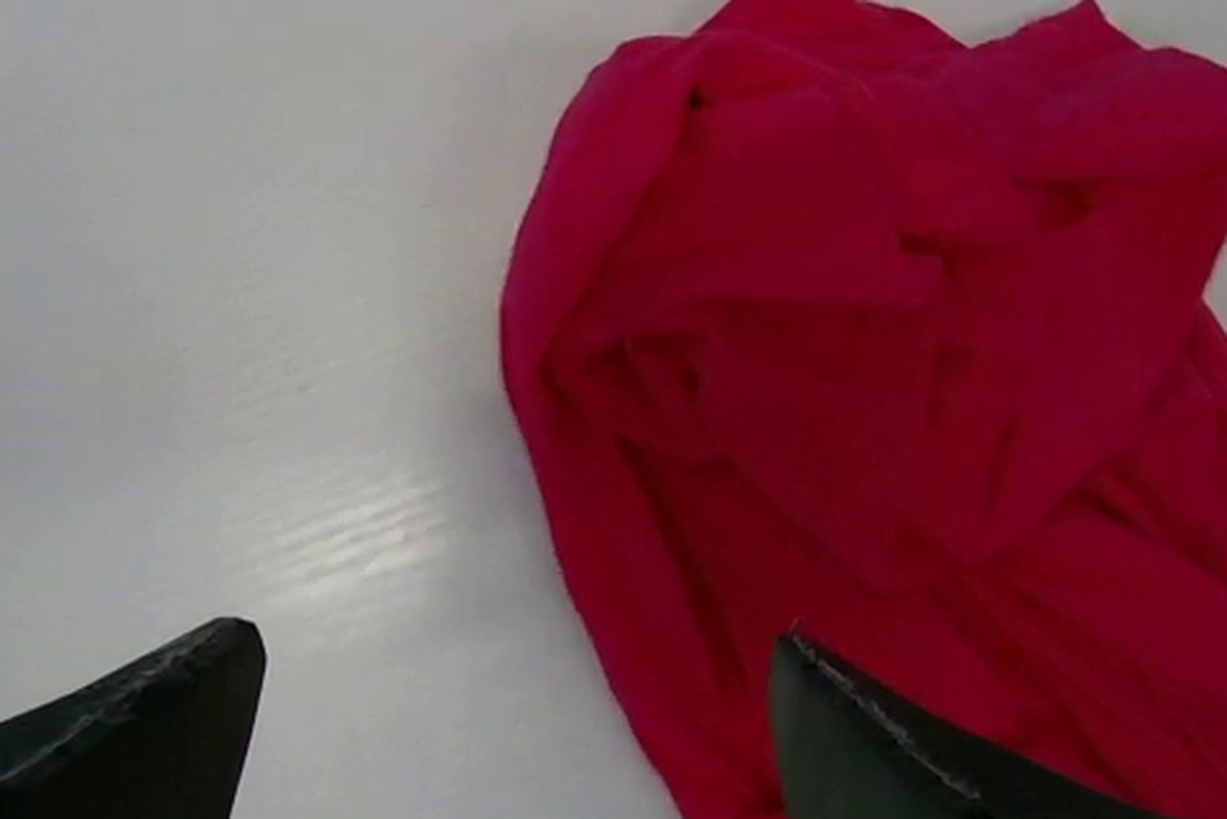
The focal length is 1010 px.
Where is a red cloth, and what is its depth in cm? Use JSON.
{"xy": [868, 363], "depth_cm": 25.8}
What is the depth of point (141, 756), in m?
0.11
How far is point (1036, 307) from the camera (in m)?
0.27
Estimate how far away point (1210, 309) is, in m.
0.28
